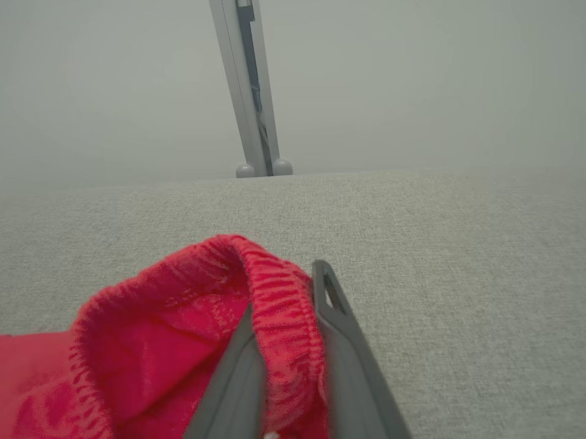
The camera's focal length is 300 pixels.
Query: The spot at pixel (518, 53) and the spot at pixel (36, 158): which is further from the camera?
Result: Looks like the spot at pixel (36, 158).
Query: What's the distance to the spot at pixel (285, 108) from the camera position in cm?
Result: Roughly 55.0 centimetres from the viewpoint.
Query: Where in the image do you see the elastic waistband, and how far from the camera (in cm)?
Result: (282, 317), 7.3 centimetres
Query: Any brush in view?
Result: no
